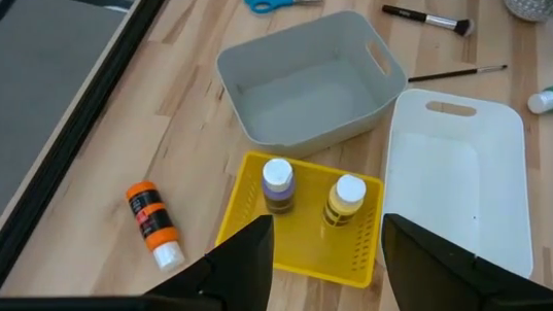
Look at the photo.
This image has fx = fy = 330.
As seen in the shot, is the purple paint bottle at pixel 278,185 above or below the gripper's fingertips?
above
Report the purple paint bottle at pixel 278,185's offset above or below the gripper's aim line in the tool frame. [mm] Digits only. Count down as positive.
60
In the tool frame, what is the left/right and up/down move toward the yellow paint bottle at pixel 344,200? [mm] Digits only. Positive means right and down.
27, 70
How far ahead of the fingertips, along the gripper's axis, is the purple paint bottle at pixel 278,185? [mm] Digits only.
186
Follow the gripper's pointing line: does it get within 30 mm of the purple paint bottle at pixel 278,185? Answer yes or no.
no
